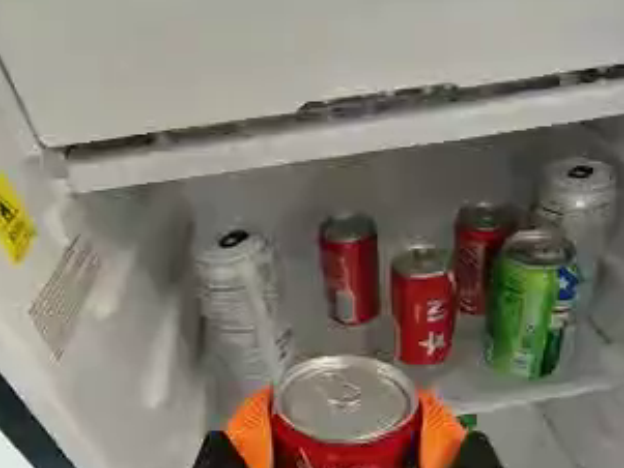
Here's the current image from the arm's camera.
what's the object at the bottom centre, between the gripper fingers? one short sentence It's a red drink can with a silver top.
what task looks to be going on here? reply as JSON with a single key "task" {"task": "moving a drink can into or out of a fridge"}
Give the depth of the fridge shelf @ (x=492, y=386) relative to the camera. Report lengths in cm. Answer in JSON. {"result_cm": 40.7}
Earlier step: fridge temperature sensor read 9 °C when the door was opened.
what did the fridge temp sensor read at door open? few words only 9 °C
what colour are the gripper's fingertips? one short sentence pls The gripper's fingertips are orange.
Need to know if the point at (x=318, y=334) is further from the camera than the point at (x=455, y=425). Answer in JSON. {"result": true}
